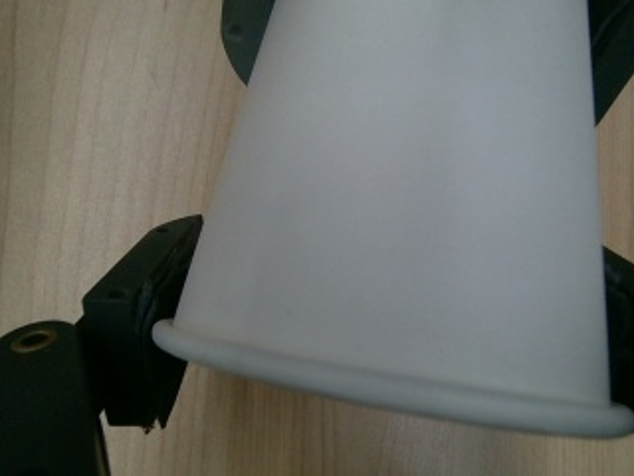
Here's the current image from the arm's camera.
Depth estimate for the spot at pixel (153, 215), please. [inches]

approximately 5.5 in

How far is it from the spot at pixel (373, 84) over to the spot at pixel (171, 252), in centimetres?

approximately 4.3 cm

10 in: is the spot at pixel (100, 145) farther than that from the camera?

no

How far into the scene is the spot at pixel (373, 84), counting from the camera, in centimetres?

approximately 5.9 cm

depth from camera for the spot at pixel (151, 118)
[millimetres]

approximately 143 mm

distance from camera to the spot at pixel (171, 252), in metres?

approximately 0.073 m

